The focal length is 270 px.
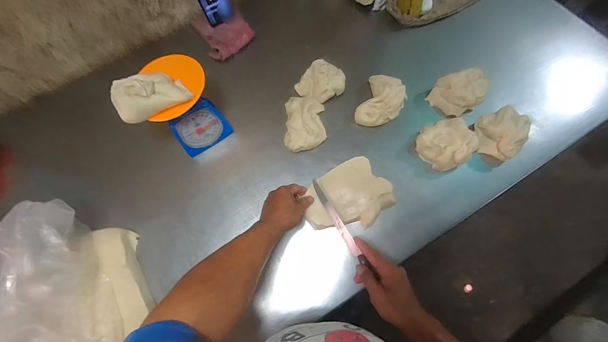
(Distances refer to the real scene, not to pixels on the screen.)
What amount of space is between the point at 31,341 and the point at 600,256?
1.995 m

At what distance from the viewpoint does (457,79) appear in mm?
639

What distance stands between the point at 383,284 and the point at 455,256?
112.0 cm

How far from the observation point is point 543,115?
64.4cm

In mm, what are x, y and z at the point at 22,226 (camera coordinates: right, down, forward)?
(-473, 94, 448)

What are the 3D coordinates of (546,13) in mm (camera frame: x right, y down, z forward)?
(664, -431, 730)

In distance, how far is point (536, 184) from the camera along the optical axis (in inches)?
54.09

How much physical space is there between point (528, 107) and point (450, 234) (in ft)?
2.783

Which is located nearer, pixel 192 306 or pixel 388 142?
pixel 192 306

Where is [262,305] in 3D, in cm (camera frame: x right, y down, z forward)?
(-8.5, 27.4, 54.5)

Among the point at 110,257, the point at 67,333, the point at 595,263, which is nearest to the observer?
the point at 67,333

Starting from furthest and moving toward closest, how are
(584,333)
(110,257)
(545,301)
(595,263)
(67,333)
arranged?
(595,263), (545,301), (584,333), (110,257), (67,333)

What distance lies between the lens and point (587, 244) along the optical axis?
1261 mm

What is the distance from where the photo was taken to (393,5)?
76.1 cm

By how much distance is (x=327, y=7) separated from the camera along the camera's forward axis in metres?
0.854

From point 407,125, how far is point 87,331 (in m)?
0.797

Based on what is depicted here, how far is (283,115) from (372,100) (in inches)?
8.96

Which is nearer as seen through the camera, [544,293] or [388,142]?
[388,142]

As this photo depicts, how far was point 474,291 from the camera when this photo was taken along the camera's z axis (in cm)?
128.3

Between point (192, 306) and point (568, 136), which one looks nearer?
point (192, 306)

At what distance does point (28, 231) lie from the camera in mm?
450

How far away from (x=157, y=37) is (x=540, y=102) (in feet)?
3.481

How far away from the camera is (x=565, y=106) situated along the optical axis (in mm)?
777
